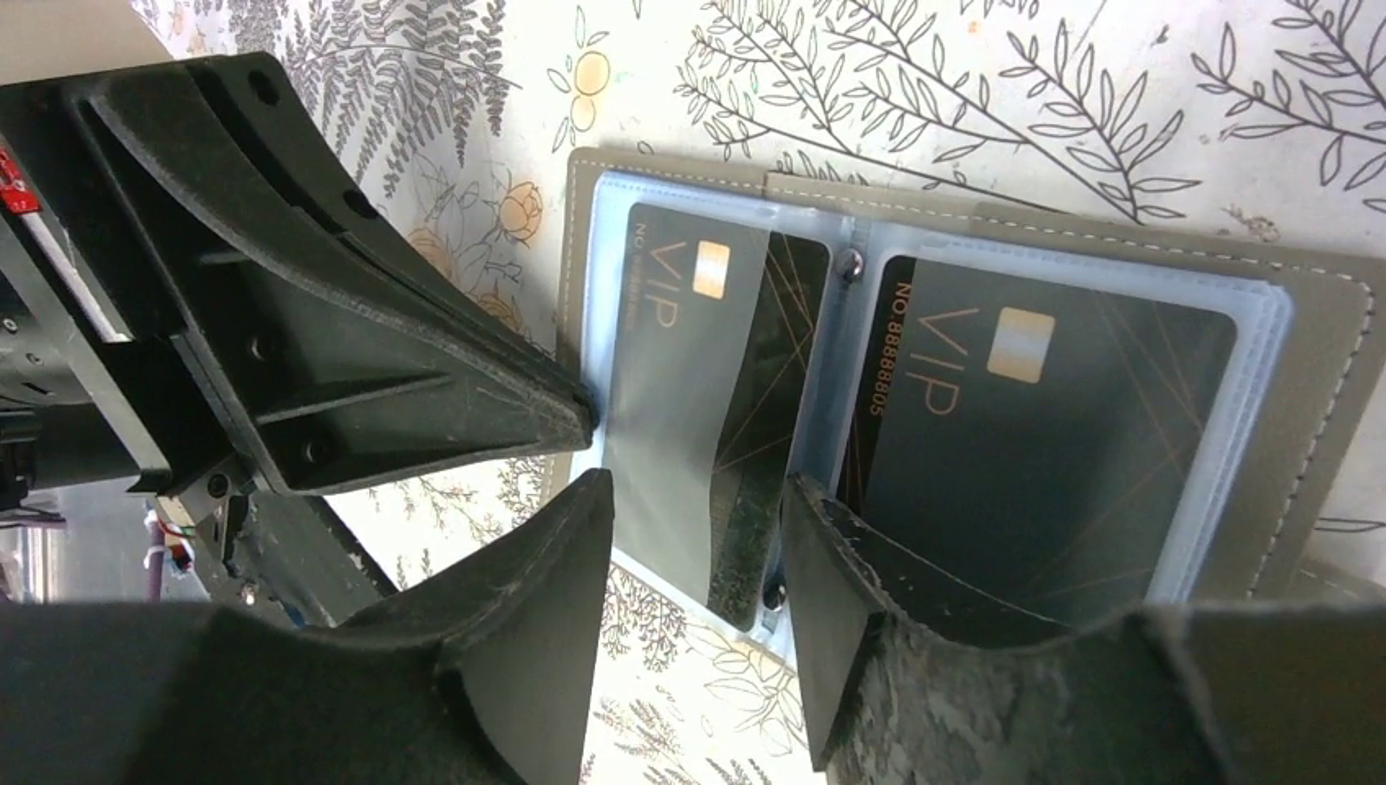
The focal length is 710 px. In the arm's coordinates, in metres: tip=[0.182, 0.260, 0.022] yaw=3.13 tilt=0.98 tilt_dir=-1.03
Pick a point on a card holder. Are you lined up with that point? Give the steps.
Card holder: at (675, 385)
Where the gripper would land if lowered straight down: (718, 481)
Error right in the image ~ -0.011 m
Error up in the image ~ 0.021 m
Image right, in the arm's axes = (cos(yaw), sin(yaw)) = (cos(3.13), sin(3.13)) = (-1.000, 0.012)
Image up, in the arm's axes = (-sin(yaw), cos(yaw)) = (-0.012, -1.000)
Move = error right * image right + error up * image up = -0.011 * (-1.000, 0.012) + 0.021 * (-0.012, -1.000) = (0.011, -0.021) m
Target = tip + move = (0.182, 0.260) + (0.011, -0.021) = (0.193, 0.239) m
Length of the move = sqrt(0.011**2 + (-0.021)**2) = 0.024 m
Lined up (within 0.02 m)? 0.024 >= 0.02, so no
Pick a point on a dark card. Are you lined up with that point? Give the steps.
Dark card: at (1037, 393)
Where the gripper would land if lowered straight down: (718, 481)
Error right in the image ~ 0.065 m
Error up in the image ~ 0.022 m
Image right, in the arm's axes = (cos(yaw), sin(yaw)) = (cos(3.13), sin(3.13)) = (-1.000, 0.012)
Image up, in the arm's axes = (-sin(yaw), cos(yaw)) = (-0.012, -1.000)
Move = error right * image right + error up * image up = 0.065 * (-1.000, 0.012) + 0.022 * (-0.012, -1.000) = (-0.065, -0.021) m
Target = tip + move = (0.182, 0.260) + (-0.065, -0.021) = (0.117, 0.239) m
Length of the move = sqrt((-0.065)**2 + (-0.021)**2) = 0.068 m
Lined up (within 0.02 m)? 0.068 >= 0.02, so no
